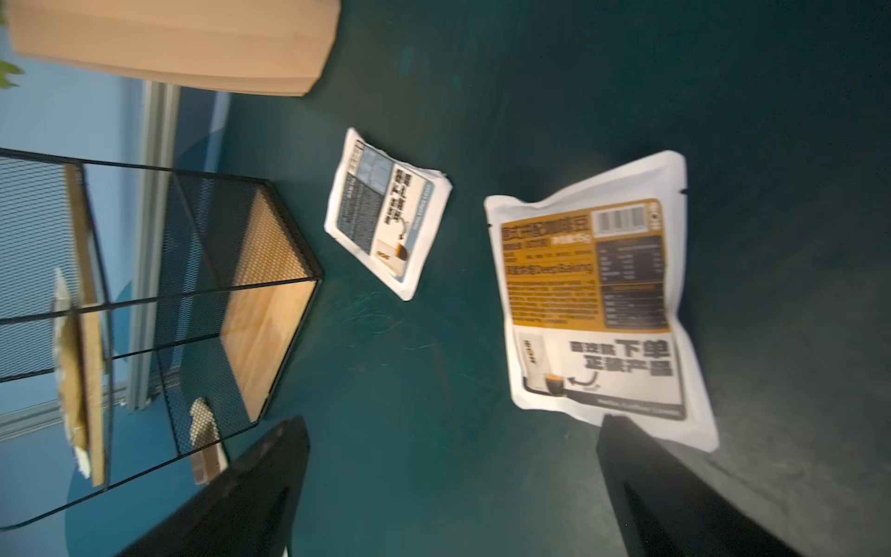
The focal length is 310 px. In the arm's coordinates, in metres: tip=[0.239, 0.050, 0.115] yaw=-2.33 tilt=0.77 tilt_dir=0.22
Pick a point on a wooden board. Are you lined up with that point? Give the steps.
Wooden board: at (91, 320)
Going straight down, the gripper lands at: (567, 357)
Gap right in the picture ≈ -0.297 m
Gap up in the picture ≈ 0.002 m
Picture right, in the arm's axes = (cos(yaw), sin(yaw)) = (cos(-2.33), sin(-2.33)) = (-0.688, -0.725)
Picture up, in the arm's axes = (-sin(yaw), cos(yaw)) = (0.725, -0.688)
Move = gap right × picture right + gap up × picture up = -0.297 × (-0.688, -0.725) + 0.002 × (0.725, -0.688) = (0.206, 0.214) m
Target = tip + move = (0.239, 0.050) + (0.206, 0.214) = (0.445, 0.264) m
Distance to move = √(0.206² + 0.214²) = 0.297 m
Lined up (within 0.02 m)? 0.297 ≥ 0.02, so no
